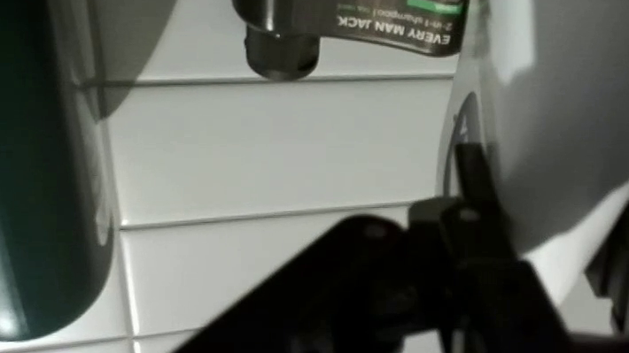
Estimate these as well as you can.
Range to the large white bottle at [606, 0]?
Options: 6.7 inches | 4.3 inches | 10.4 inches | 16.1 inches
4.3 inches
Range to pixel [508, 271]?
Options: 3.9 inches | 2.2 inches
3.9 inches
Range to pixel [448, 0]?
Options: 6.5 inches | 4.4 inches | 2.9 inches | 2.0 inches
6.5 inches
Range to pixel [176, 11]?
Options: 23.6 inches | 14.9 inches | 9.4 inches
9.4 inches
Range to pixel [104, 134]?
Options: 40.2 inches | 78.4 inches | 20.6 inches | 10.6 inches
10.6 inches
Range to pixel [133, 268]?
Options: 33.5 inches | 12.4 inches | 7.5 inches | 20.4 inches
12.4 inches
